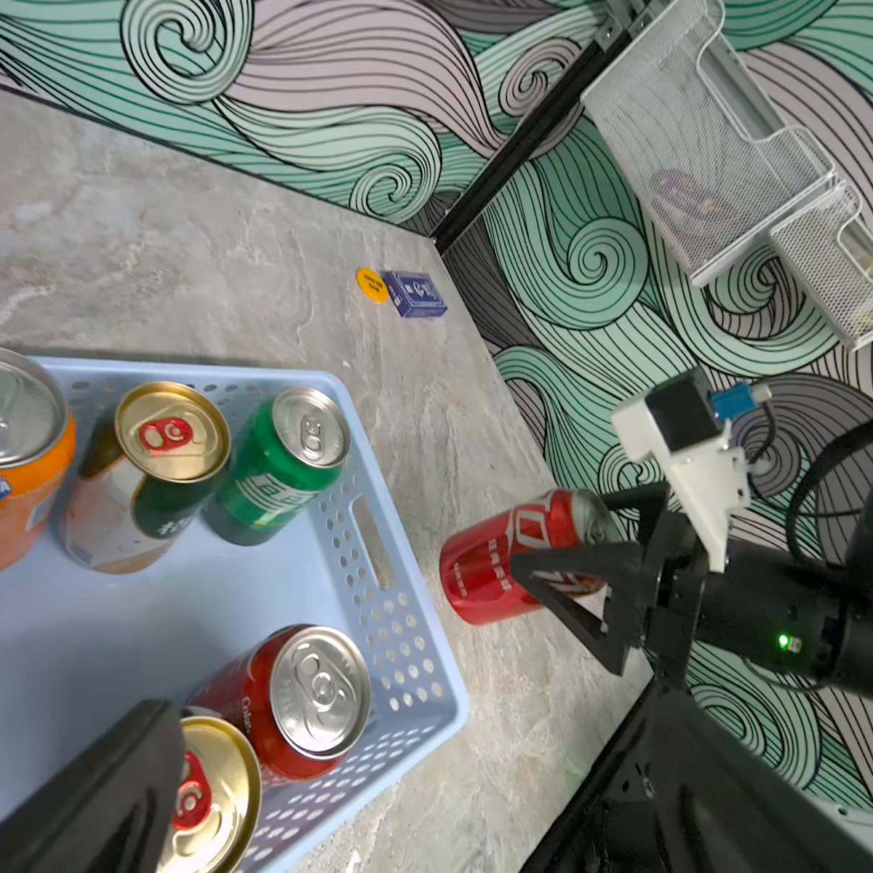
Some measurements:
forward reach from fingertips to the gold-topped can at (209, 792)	4.4 centimetres.
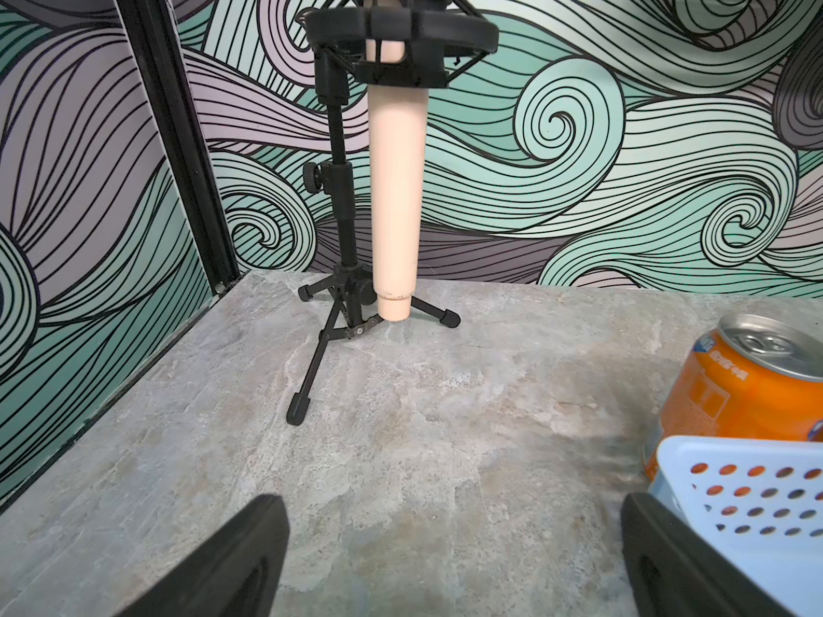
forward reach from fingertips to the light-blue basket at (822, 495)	6.1 centimetres.
